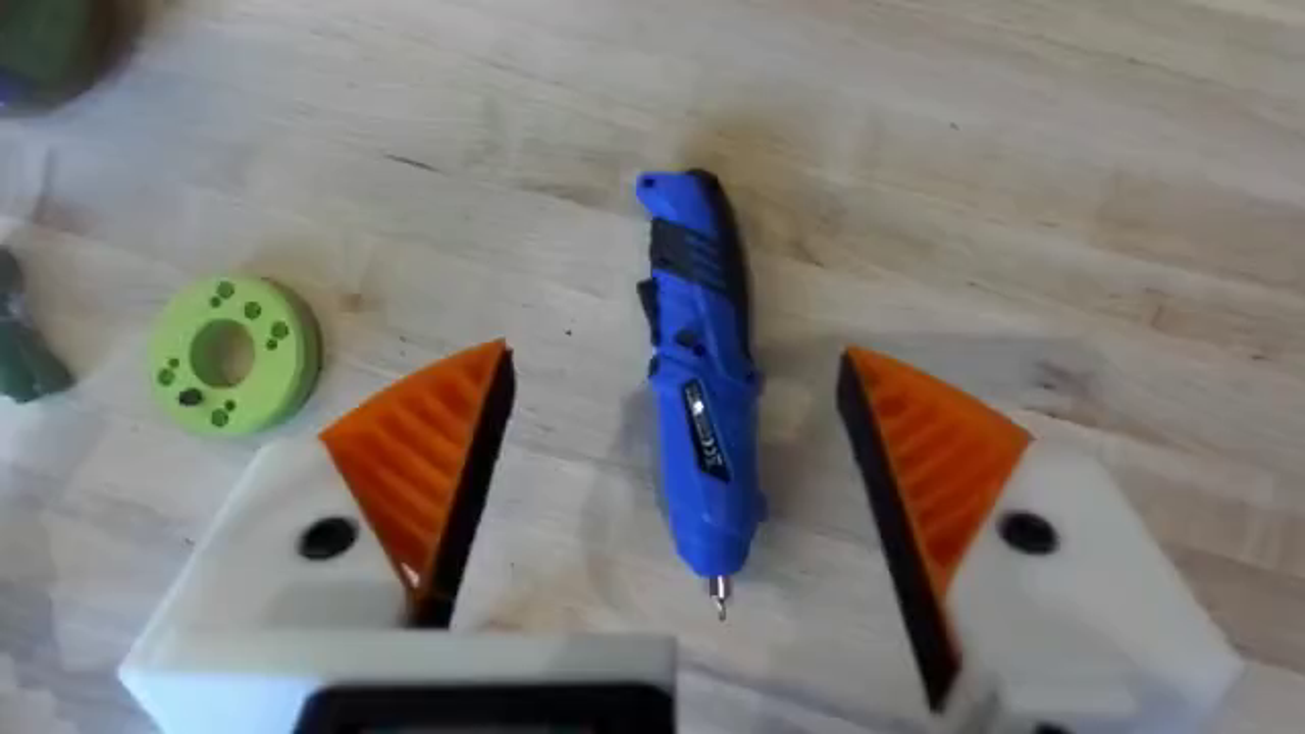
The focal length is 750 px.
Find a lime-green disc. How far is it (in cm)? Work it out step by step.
Pixel: (233, 337)
Opposite edges: (149, 355), (319, 355)
Span in the image = 319 − 149 = 170 px
Physical span ≈ 9.0 cm
Distance = focal length × physical span / span in the image = 750 × 9.0 / 170 = 39.7 cm
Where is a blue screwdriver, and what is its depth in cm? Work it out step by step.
Pixel: (704, 378)
Opposite edges: (678, 174), (730, 592)
Span in the image = √((730 − 678)² + (592 − 174)²) = 421 px
Physical span ≈ 21.1 cm
Distance = focal length × physical span / span in the image = 750 × 21.1 / 421 = 37.6 cm
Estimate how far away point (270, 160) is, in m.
0.427
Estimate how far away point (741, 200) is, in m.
0.404
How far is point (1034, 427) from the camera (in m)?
0.388
